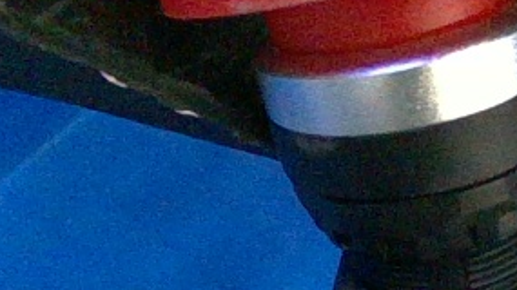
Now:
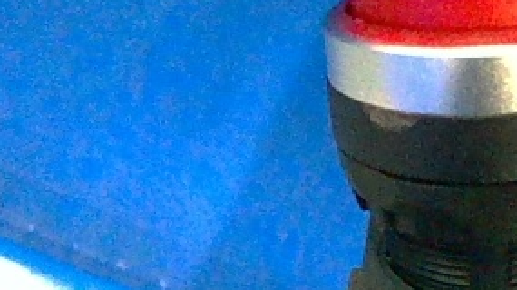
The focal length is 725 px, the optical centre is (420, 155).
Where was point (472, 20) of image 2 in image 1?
moved
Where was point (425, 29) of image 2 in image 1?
moved
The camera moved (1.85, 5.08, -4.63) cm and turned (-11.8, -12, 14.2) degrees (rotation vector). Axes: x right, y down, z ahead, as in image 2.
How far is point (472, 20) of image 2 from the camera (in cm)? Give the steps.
Match in image 1: it moved, so can't triangulate
Depth ~ 6.8 cm
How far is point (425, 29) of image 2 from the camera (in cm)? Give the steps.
Match in image 1: it moved, so can't triangulate
Depth ~ 6.9 cm
